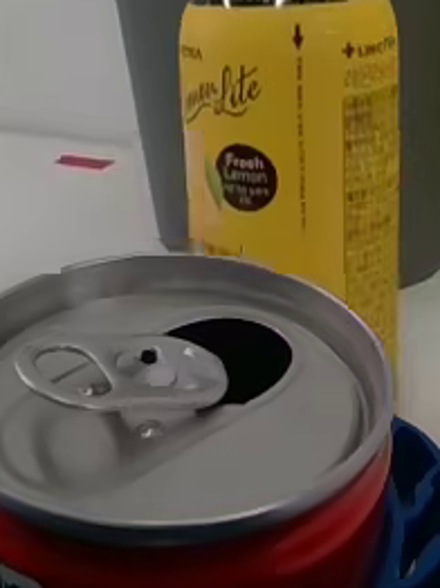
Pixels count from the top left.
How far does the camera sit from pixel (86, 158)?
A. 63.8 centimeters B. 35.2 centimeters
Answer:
A
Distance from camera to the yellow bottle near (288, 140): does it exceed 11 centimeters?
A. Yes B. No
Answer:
A
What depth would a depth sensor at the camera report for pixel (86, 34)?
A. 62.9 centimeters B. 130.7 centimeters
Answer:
A
